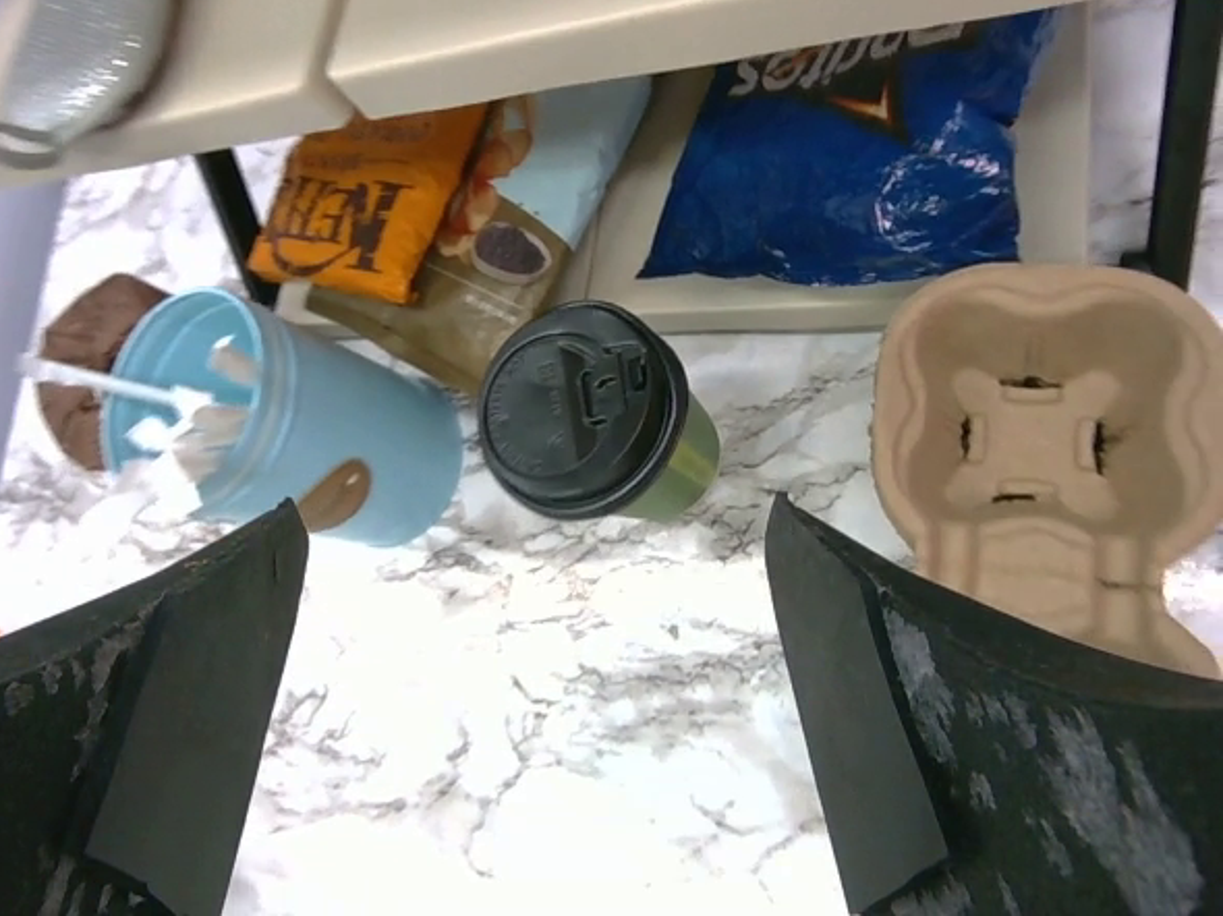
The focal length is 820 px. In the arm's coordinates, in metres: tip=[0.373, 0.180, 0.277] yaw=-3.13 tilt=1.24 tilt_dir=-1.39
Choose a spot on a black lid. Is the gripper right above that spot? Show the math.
Black lid: pixel (585, 396)
Going straight down, the gripper lands at: (811, 628)
Error right in the image ≈ -0.056 m
Error up in the image ≈ 0.084 m
Image right, in the arm's axes = (cos(yaw), sin(yaw)) = (cos(-3.13), sin(-3.13)) = (-1.000, -0.012)
Image up, in the arm's axes = (-sin(yaw), cos(yaw)) = (0.012, -1.000)
Move = error right × image right + error up × image up = -0.056 × (-1.000, -0.012) + 0.084 × (0.012, -1.000) = (0.057, -0.083) m
New position = tip + move = (0.373, 0.180) + (0.057, -0.083) = (0.430, 0.097) m
Distance to move = √(0.057² + (-0.083)²) = 0.101 m
Lined up (within 0.02 m)? 0.101 ≥ 0.02, so no
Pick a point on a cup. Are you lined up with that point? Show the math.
Cup: pixel (345, 438)
Going straight down, the gripper lands at: (811, 628)
Error right in the image ≈ -0.191 m
Error up in the image ≈ 0.091 m
Image right, in the arm's axes = (cos(yaw), sin(yaw)) = (cos(-3.13), sin(-3.13)) = (-1.000, -0.012)
Image up, in the arm's axes = (-sin(yaw), cos(yaw)) = (0.012, -1.000)
Move = error right × image right + error up × image up = -0.191 × (-1.000, -0.012) + 0.091 × (0.012, -1.000) = (0.192, -0.089) m
New position = tip + move = (0.373, 0.180) + (0.192, -0.089) = (0.565, 0.091) m
Distance to move = √(0.192² + (-0.089)²) = 0.212 m
Lined up (within 0.02 m)? 0.212 ≥ 0.02, so no
